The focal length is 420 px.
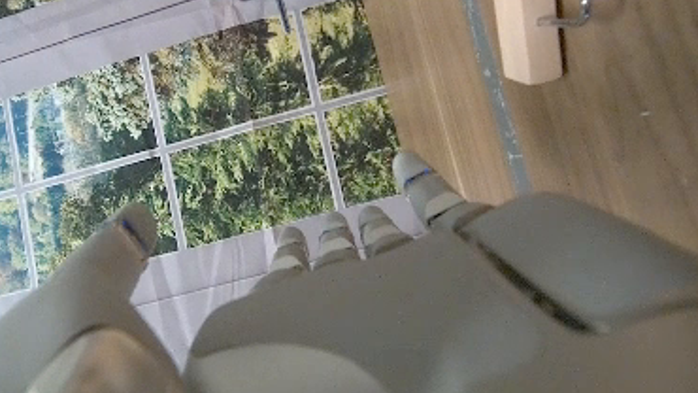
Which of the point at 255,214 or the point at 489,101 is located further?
the point at 255,214

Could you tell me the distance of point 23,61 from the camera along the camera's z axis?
463 mm

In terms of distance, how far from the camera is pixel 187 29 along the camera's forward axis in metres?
0.484

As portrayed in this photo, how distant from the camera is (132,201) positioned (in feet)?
1.584

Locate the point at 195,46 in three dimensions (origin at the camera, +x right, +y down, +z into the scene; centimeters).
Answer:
(-19.2, -17.3, 48.6)

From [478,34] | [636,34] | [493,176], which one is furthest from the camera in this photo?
[493,176]

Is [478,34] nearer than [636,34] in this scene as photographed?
No

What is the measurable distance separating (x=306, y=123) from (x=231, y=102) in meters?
0.096

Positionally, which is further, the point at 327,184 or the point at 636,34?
the point at 327,184

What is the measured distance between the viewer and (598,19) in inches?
6.73

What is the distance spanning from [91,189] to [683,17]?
537 millimetres

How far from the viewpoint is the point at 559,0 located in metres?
0.187

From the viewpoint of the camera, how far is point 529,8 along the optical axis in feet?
0.605

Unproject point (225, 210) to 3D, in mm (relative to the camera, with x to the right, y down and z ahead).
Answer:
(-154, 16, 500)

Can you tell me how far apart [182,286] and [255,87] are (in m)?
0.242

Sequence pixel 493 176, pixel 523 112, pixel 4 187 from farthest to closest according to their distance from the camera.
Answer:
pixel 4 187
pixel 493 176
pixel 523 112

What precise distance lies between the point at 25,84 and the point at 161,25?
0.198 meters

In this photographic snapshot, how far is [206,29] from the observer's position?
0.487 meters

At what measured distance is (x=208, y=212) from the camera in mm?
496

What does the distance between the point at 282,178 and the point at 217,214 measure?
0.292 ft

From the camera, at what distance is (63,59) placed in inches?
18.44

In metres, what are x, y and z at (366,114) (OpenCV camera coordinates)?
(0.017, -0.093, 0.521)

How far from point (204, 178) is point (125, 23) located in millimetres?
212
